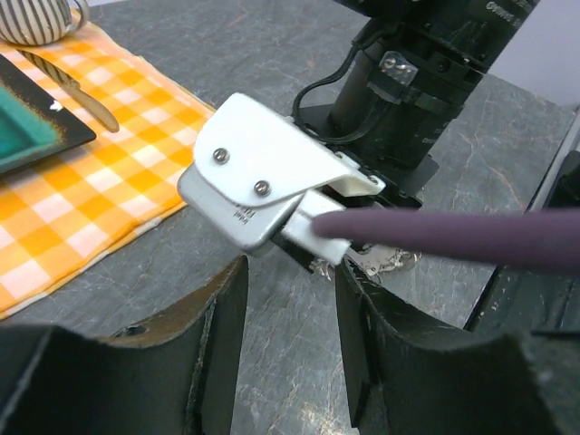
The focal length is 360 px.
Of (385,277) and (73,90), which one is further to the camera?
(73,90)

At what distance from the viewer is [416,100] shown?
0.508 ft

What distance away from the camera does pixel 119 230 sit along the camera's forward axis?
29.7 cm

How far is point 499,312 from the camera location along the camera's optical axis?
1.015 ft

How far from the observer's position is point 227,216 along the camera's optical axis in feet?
0.392

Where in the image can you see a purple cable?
(471,236)

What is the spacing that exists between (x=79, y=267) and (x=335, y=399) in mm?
216

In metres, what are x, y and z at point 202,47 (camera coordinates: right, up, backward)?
(-0.141, 0.260, -0.537)

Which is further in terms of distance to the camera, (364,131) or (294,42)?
(294,42)

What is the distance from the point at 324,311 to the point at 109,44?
473 mm

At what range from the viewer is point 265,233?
116 millimetres

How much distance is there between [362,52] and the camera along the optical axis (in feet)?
0.545

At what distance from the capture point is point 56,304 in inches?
10.10

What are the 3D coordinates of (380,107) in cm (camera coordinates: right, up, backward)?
(3.9, 5.1, -16.2)

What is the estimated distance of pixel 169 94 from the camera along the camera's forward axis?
433mm

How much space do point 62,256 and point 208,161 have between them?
0.221 metres

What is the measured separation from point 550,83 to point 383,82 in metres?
0.653

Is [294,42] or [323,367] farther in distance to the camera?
[294,42]
